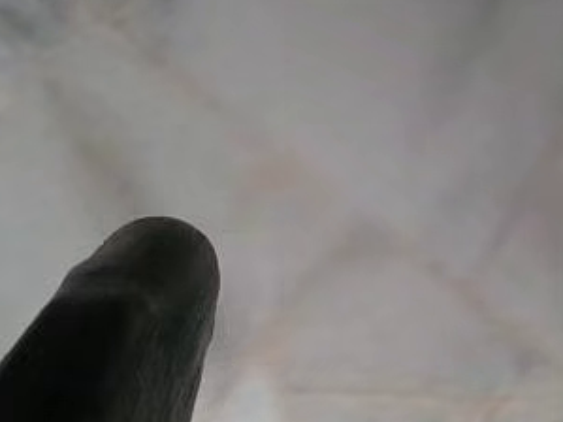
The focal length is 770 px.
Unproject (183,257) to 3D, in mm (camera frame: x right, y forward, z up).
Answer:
(-12, 97, -6)

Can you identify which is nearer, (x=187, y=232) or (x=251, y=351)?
(x=187, y=232)

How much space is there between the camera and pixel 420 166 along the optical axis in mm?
598

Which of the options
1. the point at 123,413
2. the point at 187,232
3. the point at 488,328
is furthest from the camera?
the point at 488,328

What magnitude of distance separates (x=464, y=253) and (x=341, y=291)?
0.10 metres

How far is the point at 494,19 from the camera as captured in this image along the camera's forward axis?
0.58m

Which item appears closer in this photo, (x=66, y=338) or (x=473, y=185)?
(x=66, y=338)

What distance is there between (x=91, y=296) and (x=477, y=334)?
542mm

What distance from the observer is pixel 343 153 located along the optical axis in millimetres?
612

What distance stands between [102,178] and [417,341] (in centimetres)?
29.0

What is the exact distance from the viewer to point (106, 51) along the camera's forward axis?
0.66 meters

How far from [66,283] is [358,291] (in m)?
0.53

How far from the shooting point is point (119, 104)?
0.66 metres

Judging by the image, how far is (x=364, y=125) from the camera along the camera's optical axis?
60.7 centimetres

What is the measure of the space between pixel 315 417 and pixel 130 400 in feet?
1.88

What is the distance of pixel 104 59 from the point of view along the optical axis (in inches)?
25.84

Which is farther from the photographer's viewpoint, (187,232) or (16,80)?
(16,80)

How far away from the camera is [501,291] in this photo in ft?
1.92

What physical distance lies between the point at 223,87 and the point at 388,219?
0.558 ft

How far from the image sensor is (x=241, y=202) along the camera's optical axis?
0.63 m

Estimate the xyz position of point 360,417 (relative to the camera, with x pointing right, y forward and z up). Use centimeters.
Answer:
(6.4, 61.5, -16.6)

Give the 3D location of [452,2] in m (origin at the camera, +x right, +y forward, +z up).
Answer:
(0.133, 0.586, 0.162)

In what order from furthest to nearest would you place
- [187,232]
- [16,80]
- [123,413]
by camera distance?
[16,80], [187,232], [123,413]
